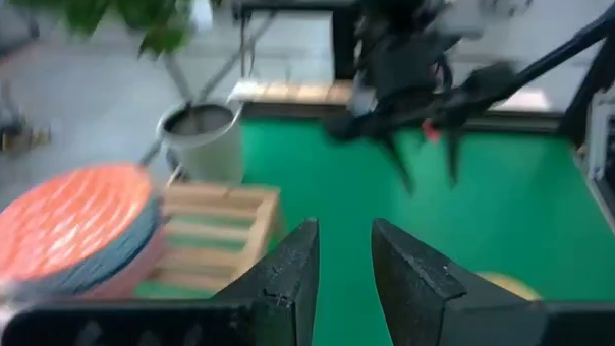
Query: Work out whether the surface at column 58, row 118 or the surface at column 529, row 191 is the more distant one.
Result: I'd go with the surface at column 58, row 118.
Query: What's the camera depth reading for the point at column 78, row 222 in inches?
Result: Roughly 9.9 inches from the viewpoint.
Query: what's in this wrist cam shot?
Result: A blurry view over a green surface with a wooden slatted rack, a round orange-topped object, a whitish pot and a dark robot arm, with black gripper fingers at the bottom.
Query: What's the as-the-crow-flies distance from the surface at column 512, row 250 to the surface at column 585, row 245 in inches?
Result: They're about 4.2 inches apart.
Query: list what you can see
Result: gripper fingers, green surface, wooden slatted rack, round orange-topped object, whitish pot, green leaves, dark robot arm, yellowish round thing
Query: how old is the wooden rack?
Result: Can't tell from a photo.
Query: How do the surface at column 150, row 78 and the surface at column 512, row 250 compare, which is closer to the camera?
Result: I'd say the surface at column 512, row 250.
